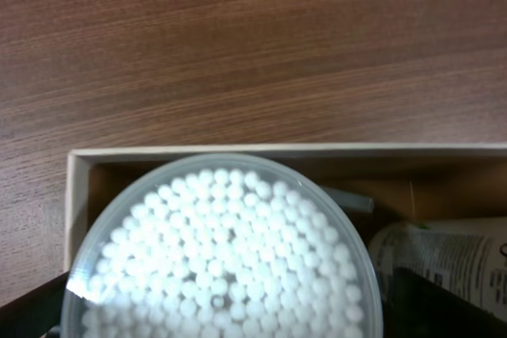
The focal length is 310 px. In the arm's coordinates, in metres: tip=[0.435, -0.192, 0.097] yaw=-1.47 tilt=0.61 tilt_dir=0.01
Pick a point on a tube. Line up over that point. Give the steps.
Tube: pixel (470, 258)
Where the gripper would land: (241, 283)
Gap right in the image ~ 0.084 m
Gap up in the image ~ 0.007 m
Image right, in the arm's axes = (cos(yaw), sin(yaw)) = (cos(-1.47), sin(-1.47)) = (0.101, -0.995)
Image up, in the arm's axes = (-sin(yaw), cos(yaw)) = (0.995, 0.101)
Move = gap right * image right + gap up * image up = 0.084 * (0.101, -0.995) + 0.007 * (0.995, 0.101) = (0.015, -0.083) m
Goal = tip + move = (0.435, -0.192) + (0.015, -0.083) = (0.450, -0.275) m
Length of the move = sqrt(0.015**2 + (-0.083)**2) = 0.084 m
Lined up to begin with (within 0.02 m)? 0.084 >= 0.02, so no
